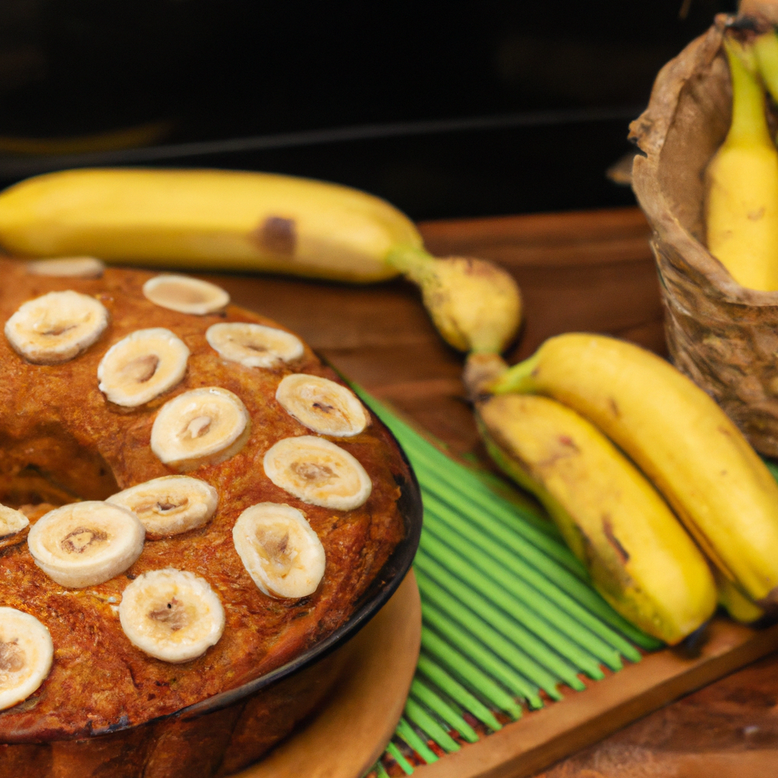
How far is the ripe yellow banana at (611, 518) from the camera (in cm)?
82.0
